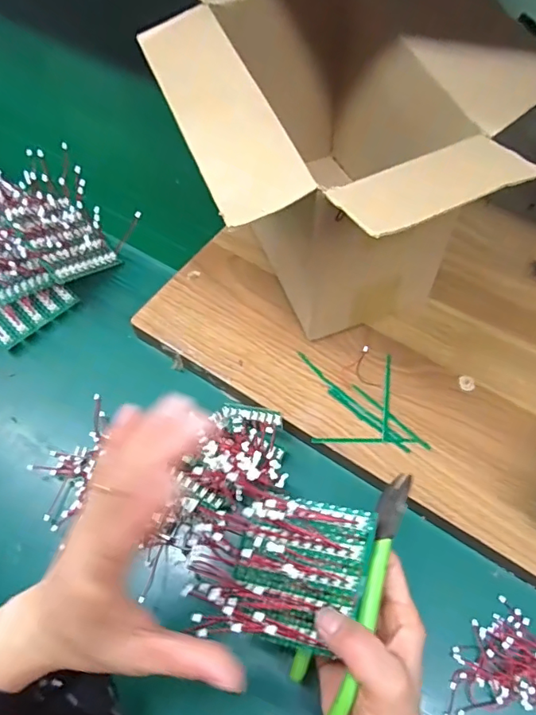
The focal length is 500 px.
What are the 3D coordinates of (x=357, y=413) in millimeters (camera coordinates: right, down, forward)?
(78, 51, 424)

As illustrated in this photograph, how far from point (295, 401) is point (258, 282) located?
13.9 centimetres

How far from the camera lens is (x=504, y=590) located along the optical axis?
1.171ft

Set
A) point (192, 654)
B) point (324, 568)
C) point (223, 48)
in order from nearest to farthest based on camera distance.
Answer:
point (192, 654) < point (324, 568) < point (223, 48)

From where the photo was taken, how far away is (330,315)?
17.63 inches

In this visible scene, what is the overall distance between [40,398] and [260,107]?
1.076 ft

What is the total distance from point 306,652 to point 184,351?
0.28 metres

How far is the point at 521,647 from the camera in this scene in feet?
1.09

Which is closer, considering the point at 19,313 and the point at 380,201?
the point at 380,201

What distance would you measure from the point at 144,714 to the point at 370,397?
0.30 metres

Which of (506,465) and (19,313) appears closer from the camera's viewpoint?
(506,465)

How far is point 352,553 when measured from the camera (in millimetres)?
285

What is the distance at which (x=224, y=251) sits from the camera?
535mm

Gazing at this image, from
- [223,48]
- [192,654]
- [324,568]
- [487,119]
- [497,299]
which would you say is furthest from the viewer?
[497,299]

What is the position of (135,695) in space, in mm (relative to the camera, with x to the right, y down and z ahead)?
(-97, 248, 340)

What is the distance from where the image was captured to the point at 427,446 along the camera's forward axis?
40.3 centimetres

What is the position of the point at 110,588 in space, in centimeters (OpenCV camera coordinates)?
(-7.4, 11.0, 22.7)

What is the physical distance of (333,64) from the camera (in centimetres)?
50.6

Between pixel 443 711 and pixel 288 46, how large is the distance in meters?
0.57

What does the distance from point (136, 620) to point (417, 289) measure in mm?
364

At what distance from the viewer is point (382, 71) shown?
452 millimetres

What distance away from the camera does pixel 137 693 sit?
34.1cm

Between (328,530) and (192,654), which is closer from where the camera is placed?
(192,654)
